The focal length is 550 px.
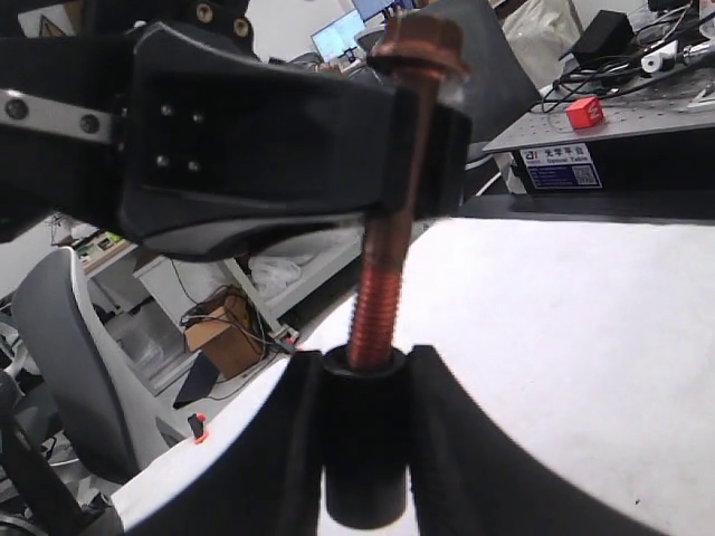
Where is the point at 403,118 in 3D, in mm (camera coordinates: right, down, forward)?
(7, -22, 97)

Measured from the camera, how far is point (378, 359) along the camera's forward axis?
0.10 m

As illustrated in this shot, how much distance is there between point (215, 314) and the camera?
2129mm

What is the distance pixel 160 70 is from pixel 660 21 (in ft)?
2.89

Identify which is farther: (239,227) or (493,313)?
(493,313)

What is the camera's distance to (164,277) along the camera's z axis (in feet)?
7.57

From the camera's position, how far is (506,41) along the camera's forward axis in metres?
1.47

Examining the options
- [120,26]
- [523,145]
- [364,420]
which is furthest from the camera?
[523,145]

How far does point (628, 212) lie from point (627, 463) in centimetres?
32.5

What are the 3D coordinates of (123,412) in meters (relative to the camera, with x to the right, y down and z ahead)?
(-0.430, 0.303, 0.992)

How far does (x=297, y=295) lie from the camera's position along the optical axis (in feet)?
7.09

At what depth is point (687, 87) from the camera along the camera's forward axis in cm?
63.3

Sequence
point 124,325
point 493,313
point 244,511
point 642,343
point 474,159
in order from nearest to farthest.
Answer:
point 244,511
point 642,343
point 493,313
point 474,159
point 124,325

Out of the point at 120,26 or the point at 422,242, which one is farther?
the point at 422,242

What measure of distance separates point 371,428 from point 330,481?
1.5 cm

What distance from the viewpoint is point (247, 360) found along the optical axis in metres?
2.17

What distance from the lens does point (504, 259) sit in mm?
637

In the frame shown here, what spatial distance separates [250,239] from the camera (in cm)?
13.1

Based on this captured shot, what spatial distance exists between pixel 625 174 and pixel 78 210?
65.3 cm

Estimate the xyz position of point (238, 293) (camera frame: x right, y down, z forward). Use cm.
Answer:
(-49.5, 19.5, 218.6)

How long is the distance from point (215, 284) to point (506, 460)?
2.31 m

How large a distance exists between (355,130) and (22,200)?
99mm

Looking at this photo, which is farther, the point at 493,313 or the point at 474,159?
the point at 474,159
